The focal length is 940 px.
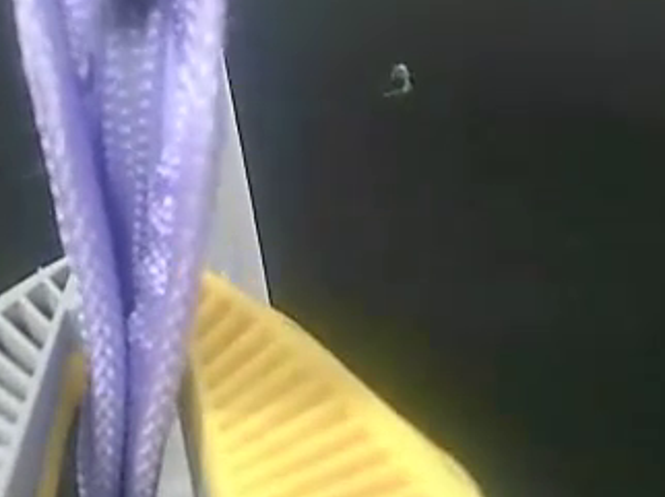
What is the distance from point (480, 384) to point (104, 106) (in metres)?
0.23

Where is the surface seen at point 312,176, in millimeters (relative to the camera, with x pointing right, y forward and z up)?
(-8, 383, 29)

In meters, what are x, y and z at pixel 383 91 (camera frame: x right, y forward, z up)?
(0.023, 0.424, 0.070)

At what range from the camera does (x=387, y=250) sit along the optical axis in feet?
1.17

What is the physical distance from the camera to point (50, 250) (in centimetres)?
34.8

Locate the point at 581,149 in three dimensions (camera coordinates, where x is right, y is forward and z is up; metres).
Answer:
(0.101, 0.402, 0.041)

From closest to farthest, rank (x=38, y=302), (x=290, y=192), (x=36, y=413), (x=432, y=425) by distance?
(x=36, y=413), (x=38, y=302), (x=432, y=425), (x=290, y=192)

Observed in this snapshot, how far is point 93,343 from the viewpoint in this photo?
11.0 cm

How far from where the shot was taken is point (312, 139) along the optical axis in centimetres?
40.0

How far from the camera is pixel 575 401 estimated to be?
317mm

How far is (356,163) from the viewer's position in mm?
389

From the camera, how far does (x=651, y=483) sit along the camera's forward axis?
0.980 feet

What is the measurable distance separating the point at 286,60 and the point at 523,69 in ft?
0.36

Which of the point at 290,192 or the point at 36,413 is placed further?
the point at 290,192

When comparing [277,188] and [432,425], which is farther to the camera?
[277,188]

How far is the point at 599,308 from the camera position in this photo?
1.127ft

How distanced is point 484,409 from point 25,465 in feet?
0.76

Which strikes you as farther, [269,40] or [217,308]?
[269,40]

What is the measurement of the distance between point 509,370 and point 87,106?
0.786ft

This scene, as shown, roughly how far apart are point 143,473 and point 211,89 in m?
0.05

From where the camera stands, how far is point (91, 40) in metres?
0.10

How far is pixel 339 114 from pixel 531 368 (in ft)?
0.47

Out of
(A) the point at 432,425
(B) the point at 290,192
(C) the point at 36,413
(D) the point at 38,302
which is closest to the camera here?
(C) the point at 36,413
